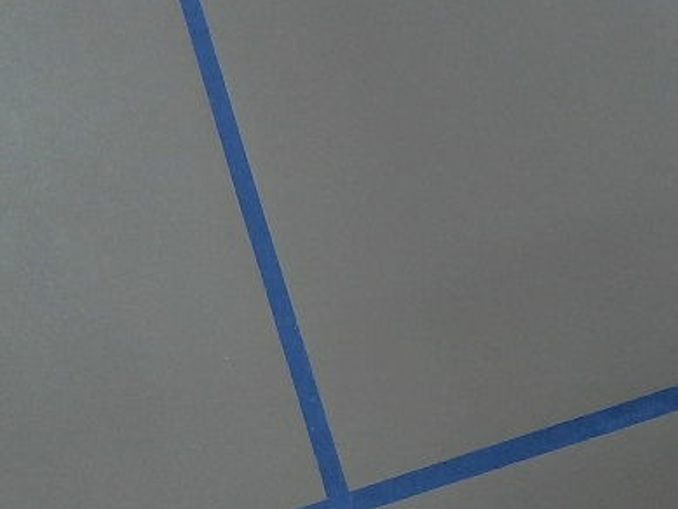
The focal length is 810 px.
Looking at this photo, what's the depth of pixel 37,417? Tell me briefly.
The z-distance from the camera to pixel 37,417 is 39.4 centimeters.
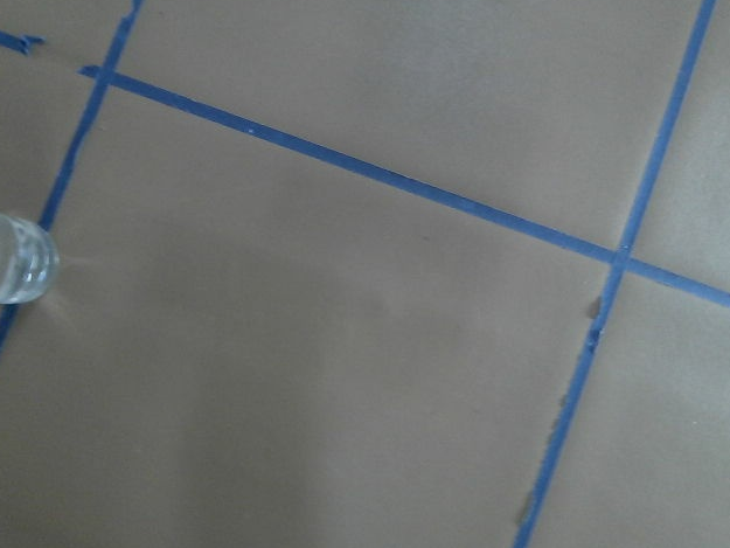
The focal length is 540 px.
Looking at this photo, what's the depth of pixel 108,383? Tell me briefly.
The z-distance from the camera to pixel 108,383 is 38.4 centimeters.
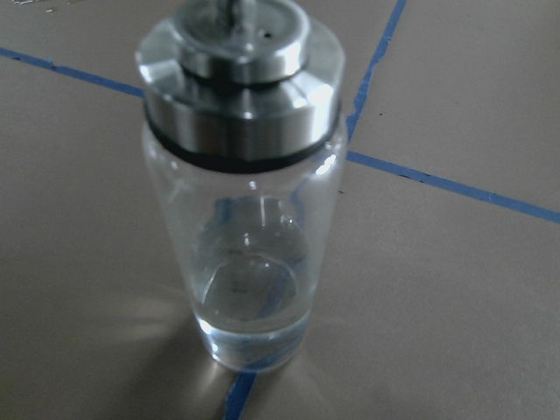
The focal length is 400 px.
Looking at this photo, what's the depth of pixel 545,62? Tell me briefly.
The z-distance from the camera to pixel 545,62 is 40.6 centimeters.
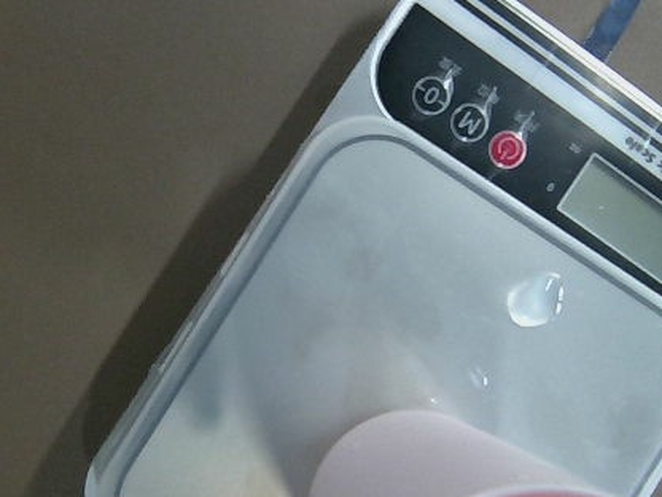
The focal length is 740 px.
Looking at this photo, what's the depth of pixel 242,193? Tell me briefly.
The z-distance from the camera to pixel 242,193 is 24.1 centimeters.
